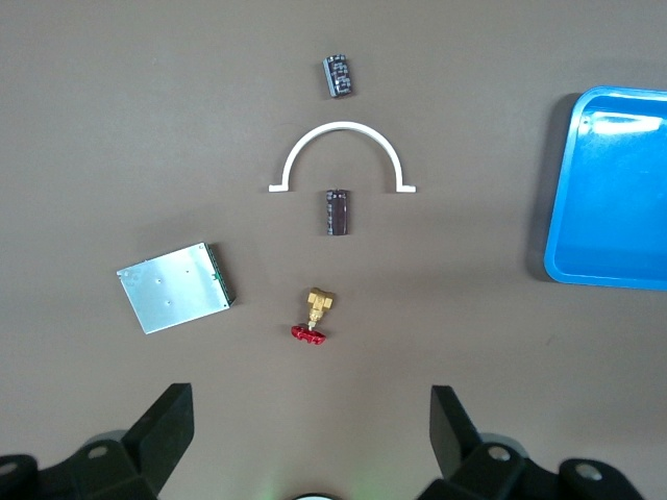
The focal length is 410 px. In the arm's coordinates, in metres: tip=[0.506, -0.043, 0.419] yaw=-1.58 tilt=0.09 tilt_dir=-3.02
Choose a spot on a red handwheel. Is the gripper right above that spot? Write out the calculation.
Red handwheel: pixel (309, 335)
Spot straight below the gripper: (326, 246)
Gap right in the picture ≈ -0.027 m
Gap up in the picture ≈ -0.122 m
Picture right, in the arm's axes = (cos(yaw), sin(yaw)) = (cos(-1.58), sin(-1.58)) = (-0.009, -1.000)
Picture up, in the arm's axes = (-sin(yaw), cos(yaw)) = (1.000, -0.009)
Move = gap right × picture right + gap up × picture up = -0.027 × (-0.009, -1.000) + (-0.122) × (1.000, -0.009) = (-0.122, 0.028) m
New position = tip + move = (0.506, -0.043) + (-0.122, 0.028) = (0.384, -0.015) m
Length of the move = √((-0.122)² + 0.028²) = 0.125 m
Lined up (within 0.02 m)? 0.125 ≥ 0.02, so no
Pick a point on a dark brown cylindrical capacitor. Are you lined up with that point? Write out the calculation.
Dark brown cylindrical capacitor: pixel (338, 210)
Spot straight below the gripper: (326, 246)
Gap right in the picture ≈ 0.018 m
Gap up in the picture ≈ 0.053 m
Picture right, in the arm's axes = (cos(yaw), sin(yaw)) = (cos(-1.58), sin(-1.58)) = (-0.009, -1.000)
Picture up, in the arm's axes = (-sin(yaw), cos(yaw)) = (1.000, -0.009)
Move = gap right × picture right + gap up × picture up = 0.018 × (-0.009, -1.000) + 0.053 × (1.000, -0.009) = (0.053, -0.018) m
New position = tip + move = (0.506, -0.043) + (0.053, -0.018) = (0.559, -0.061) m
Length of the move = √(0.053² + (-0.018)²) = 0.056 m
Lined up (within 0.02 m)? 0.056 ≥ 0.02, so no
